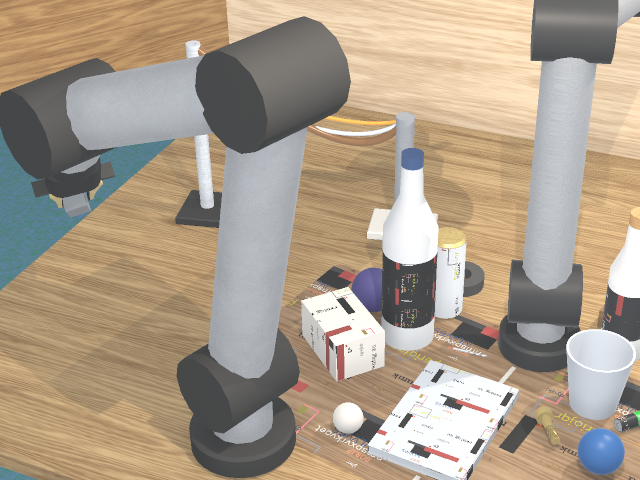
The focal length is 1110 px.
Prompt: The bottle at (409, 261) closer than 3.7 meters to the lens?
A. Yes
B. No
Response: A

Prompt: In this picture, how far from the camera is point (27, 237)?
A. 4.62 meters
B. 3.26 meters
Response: B

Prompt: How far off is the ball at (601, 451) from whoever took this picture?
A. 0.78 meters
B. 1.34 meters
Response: B

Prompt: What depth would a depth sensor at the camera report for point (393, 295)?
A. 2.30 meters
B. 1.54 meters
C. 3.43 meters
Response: B

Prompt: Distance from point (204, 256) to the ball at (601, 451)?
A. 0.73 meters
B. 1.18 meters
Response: A

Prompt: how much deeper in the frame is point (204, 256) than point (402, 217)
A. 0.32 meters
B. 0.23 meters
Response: A

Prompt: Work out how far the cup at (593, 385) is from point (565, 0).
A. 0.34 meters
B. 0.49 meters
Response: B

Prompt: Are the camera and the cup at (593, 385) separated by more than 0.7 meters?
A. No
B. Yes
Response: B

